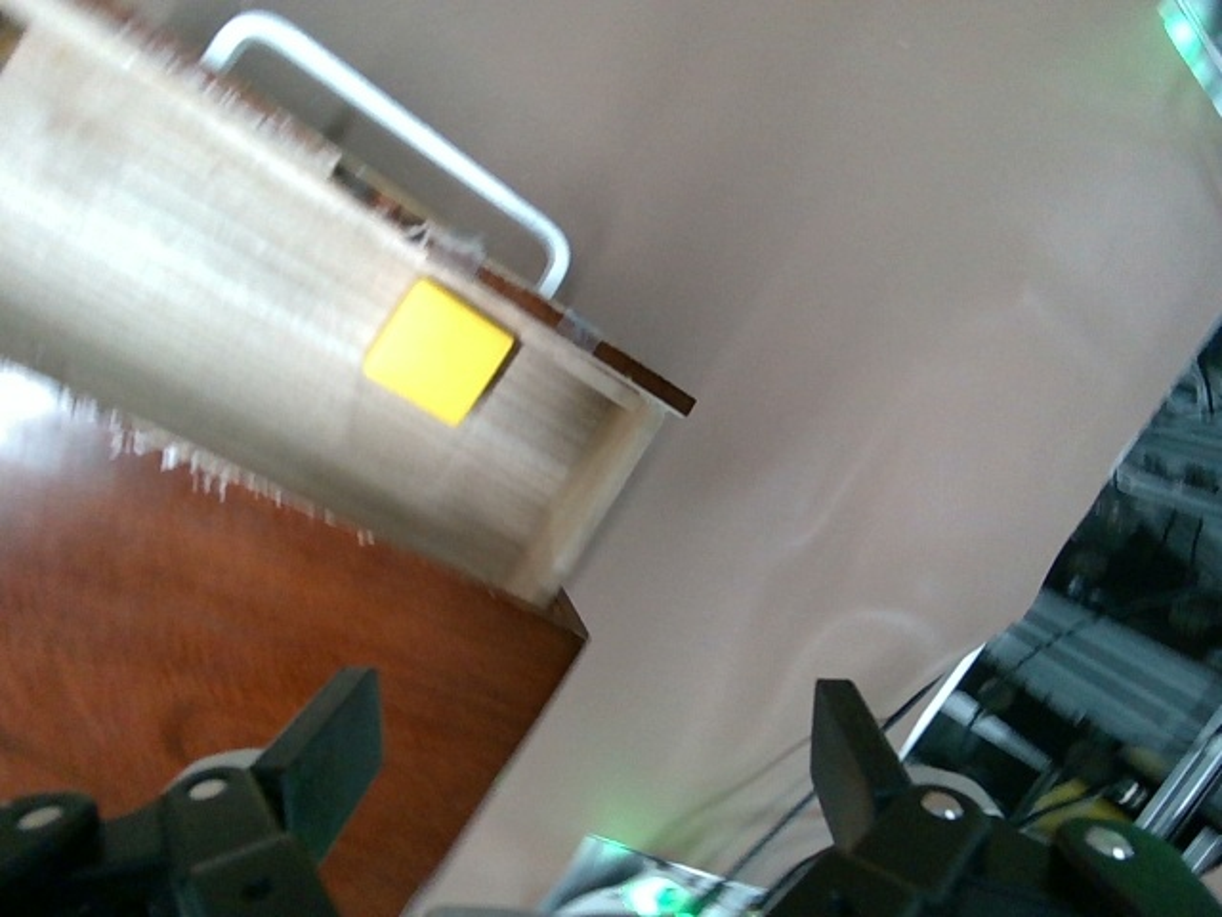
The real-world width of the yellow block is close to 5.1 cm.
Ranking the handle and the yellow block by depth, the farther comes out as the handle.
